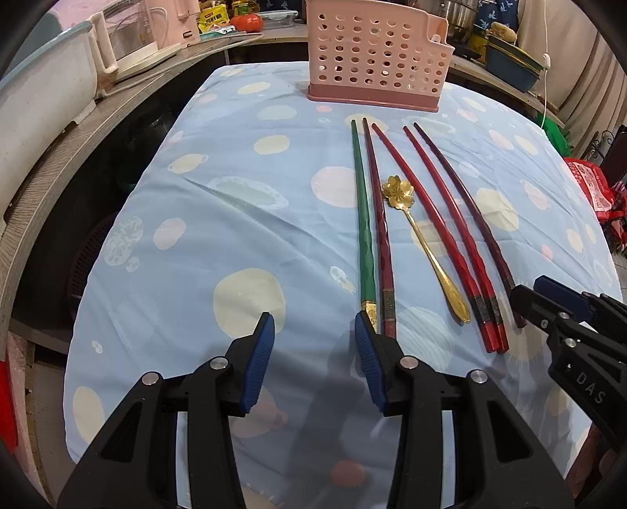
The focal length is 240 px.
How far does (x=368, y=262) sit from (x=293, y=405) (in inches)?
3.75

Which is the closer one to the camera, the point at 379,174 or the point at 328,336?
the point at 328,336

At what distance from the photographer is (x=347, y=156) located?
20.1 centimetres

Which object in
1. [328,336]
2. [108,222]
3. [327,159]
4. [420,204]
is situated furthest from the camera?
[108,222]

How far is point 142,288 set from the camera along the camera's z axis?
13.9 centimetres

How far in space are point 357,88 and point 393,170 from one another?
14.3 cm

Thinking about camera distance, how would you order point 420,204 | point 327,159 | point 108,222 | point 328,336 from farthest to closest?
point 108,222
point 327,159
point 420,204
point 328,336

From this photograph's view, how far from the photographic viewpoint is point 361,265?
14.7 cm

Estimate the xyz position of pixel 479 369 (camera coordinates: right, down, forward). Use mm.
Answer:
(103, 72, 111)

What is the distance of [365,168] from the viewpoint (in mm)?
194

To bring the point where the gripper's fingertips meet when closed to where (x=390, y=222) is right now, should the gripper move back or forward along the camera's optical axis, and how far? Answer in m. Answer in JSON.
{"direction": "forward", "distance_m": 0.035}

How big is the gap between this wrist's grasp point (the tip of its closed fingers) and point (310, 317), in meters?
0.003

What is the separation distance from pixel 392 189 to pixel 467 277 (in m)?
0.083

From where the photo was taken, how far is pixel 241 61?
0.560 meters

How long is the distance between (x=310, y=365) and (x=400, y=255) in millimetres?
90

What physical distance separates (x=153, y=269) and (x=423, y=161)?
0.813ft

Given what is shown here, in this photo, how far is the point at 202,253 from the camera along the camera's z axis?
0.153m

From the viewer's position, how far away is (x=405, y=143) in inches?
8.45

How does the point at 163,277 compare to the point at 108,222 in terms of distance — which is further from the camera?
the point at 108,222

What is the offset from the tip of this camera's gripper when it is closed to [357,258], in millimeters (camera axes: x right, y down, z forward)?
(28, -32, 20)

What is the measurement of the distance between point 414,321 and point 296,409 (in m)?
0.083

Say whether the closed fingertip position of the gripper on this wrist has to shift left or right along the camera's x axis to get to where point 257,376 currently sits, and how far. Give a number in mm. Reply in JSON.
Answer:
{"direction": "left", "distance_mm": 22}

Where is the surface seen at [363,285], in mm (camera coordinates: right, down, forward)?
(29, 19, 140)

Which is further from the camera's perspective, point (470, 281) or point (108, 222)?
point (108, 222)

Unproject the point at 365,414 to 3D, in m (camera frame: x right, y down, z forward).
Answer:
(0.027, 0.085, 0.104)

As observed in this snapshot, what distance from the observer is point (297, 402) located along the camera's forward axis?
0.108 meters

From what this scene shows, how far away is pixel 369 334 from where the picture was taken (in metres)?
0.097
